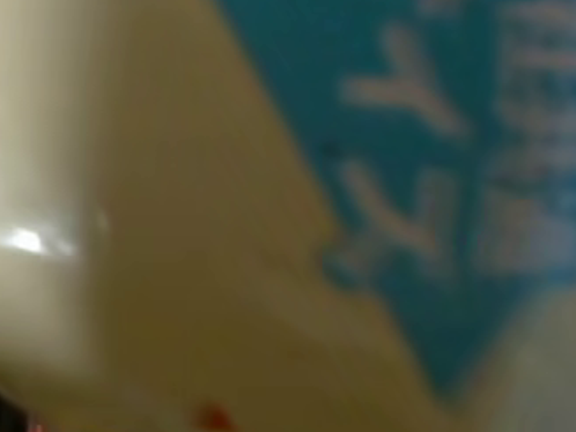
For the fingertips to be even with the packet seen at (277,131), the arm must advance 15mm.
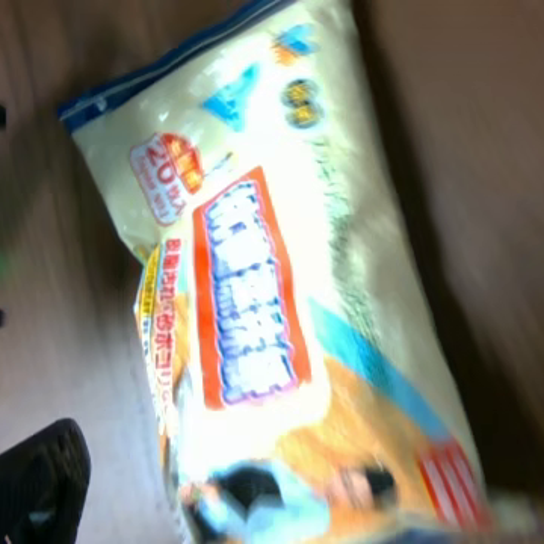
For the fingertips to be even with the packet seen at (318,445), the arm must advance 43mm.
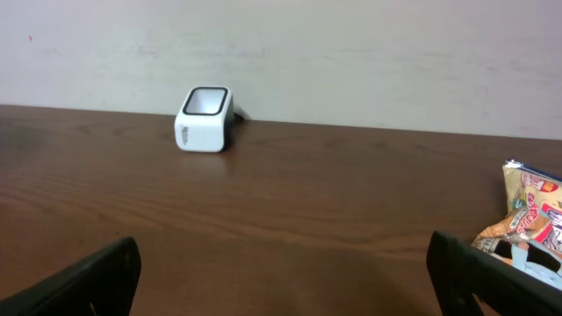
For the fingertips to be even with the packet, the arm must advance 145mm.
